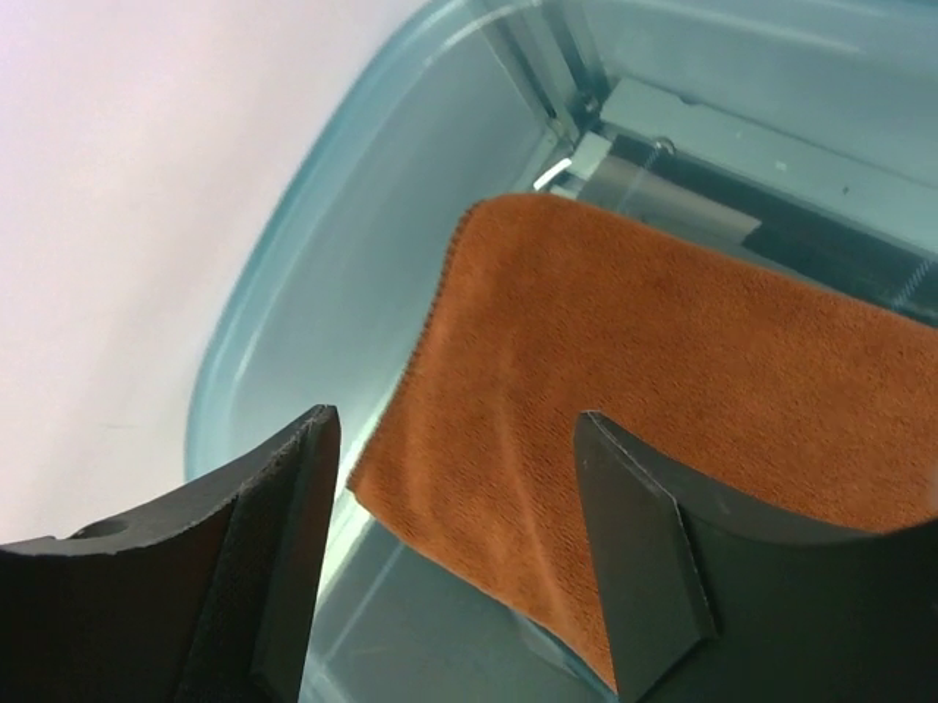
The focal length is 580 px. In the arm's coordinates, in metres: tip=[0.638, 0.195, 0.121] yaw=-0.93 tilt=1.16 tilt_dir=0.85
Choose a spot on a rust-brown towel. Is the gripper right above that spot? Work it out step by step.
Rust-brown towel: pixel (789, 388)
Where the gripper would land: (535, 444)
Gap right in the image ~ 0.083 m
Gap up in the image ~ 0.014 m
Image right, in the arm's axes = (cos(yaw), sin(yaw)) = (cos(-0.93), sin(-0.93)) = (0.598, -0.802)
Image up, in the arm's axes = (-sin(yaw), cos(yaw)) = (0.802, 0.598)
Move = gap right * image right + gap up * image up = 0.083 * (0.598, -0.802) + 0.014 * (0.802, 0.598) = (0.061, -0.058) m
Target = tip + move = (0.638, 0.195) + (0.061, -0.058) = (0.699, 0.137) m
Length of the move = sqrt(0.061**2 + (-0.058)**2) = 0.084 m
Lined up (within 0.02 m)? 0.084 >= 0.02, so no
